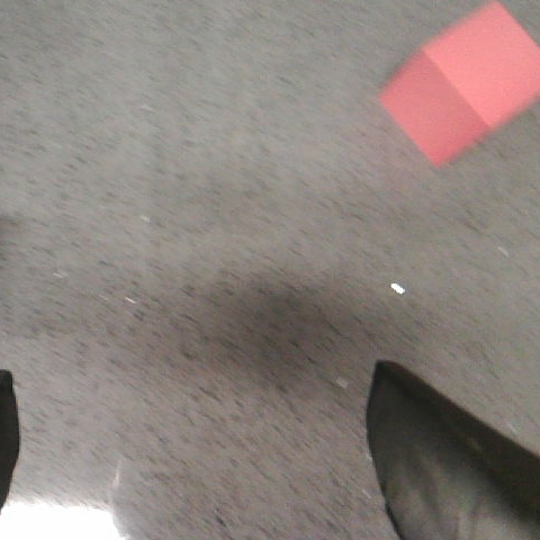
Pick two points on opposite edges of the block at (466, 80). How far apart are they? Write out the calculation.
Real size ≈ 6.0 cm
Edge pixels: (435, 38), (499, 125)
Size in pixels = √((499 − 435)² + (125 − 38)²) = 108 px
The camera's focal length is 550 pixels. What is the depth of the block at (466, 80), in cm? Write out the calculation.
Depth = focal length × real size ÷ size in pixels = 550 × 6.0 ÷ 108 = 30.6 cm
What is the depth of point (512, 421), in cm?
33.2
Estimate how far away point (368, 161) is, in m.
0.36
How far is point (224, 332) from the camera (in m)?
0.33
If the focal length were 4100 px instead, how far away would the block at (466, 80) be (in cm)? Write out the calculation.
Depth = focal length × real size ÷ size in pixels = 4100 × 6.0 ÷ 108 = 227.8 cm
